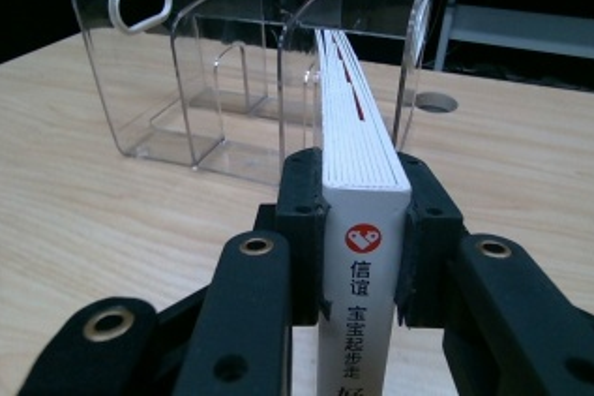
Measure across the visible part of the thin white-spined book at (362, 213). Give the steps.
Real size ≈ 1.5 cm
Edges: (328, 213), (405, 213)
Apparent size = 405 - 328 = 77 px
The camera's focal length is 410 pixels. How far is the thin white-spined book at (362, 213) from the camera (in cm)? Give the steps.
Depth = focal length * real size / apparent size = 410 * 1.5 / 77 = 8.0 cm
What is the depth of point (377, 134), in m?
0.11
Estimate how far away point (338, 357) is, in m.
0.10
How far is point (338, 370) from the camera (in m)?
0.10
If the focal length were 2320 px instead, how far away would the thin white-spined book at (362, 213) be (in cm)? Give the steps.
Depth = focal length * real size / apparent size = 2320 * 1.5 / 77 = 45.2 cm
